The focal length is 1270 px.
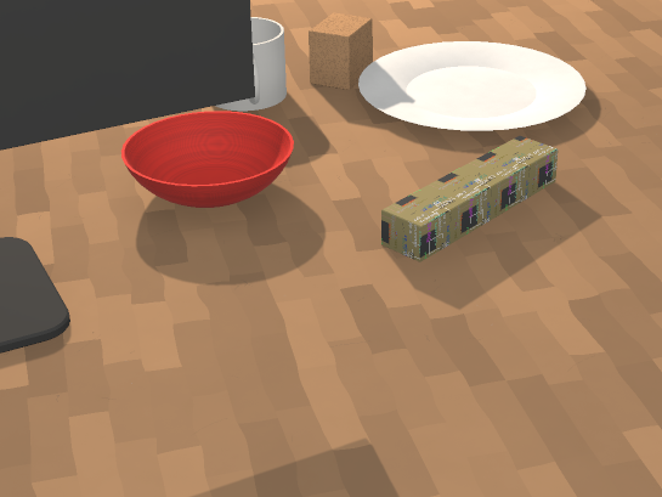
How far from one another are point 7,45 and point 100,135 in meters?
0.375

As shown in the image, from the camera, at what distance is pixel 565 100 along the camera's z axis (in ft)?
4.513

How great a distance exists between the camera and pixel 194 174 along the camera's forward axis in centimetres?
125.8

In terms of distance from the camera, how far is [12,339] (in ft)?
3.297

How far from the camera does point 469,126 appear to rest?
1.319 metres

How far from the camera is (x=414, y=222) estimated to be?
1098 mm

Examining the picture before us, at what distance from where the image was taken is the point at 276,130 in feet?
4.119

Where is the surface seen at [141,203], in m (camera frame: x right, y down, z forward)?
(-0.181, -0.043, 1.216)

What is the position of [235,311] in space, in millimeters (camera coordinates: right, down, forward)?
(-79, 52, 1050)

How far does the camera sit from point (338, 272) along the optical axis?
3.607 feet

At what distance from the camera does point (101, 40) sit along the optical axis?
1009 millimetres

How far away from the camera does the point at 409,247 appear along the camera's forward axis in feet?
3.649

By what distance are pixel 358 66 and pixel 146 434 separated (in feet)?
2.157

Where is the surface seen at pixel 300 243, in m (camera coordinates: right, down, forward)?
(-0.027, -0.004, 1.144)
